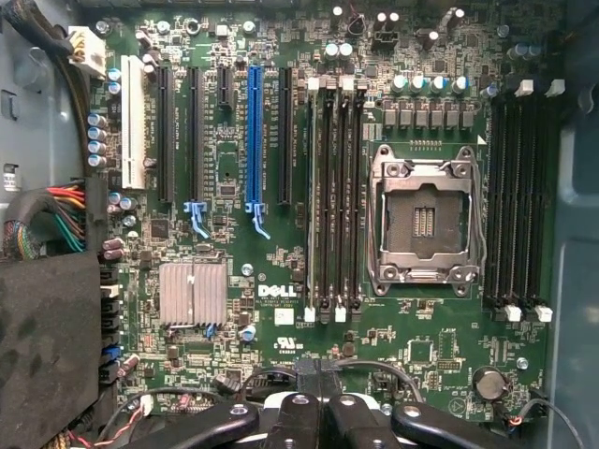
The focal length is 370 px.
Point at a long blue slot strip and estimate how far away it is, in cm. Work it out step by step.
Position in the image: (255, 206)
Edges: (250, 66), (258, 232)
Apparent size = √((258 − 250)² + (232 − 66)²) = 166 px
Physical size ≈ 10.9 cm
Depth = focal length × physical size / apparent size = 370 × 10.9 / 166 = 24.3 cm
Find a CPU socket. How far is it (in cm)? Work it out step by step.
Position in the image: (425, 210)
Edges: (425, 284), (428, 159)
Apparent size = √((428 − 425)² + (284 − 159)²) = 125 px
Physical size ≈ 8.5 cm
Depth = focal length × physical size / apparent size = 370 × 8.5 / 125 = 25.2 cm
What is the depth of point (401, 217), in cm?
25.2
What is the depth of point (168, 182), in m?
0.247
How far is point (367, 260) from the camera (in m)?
0.255
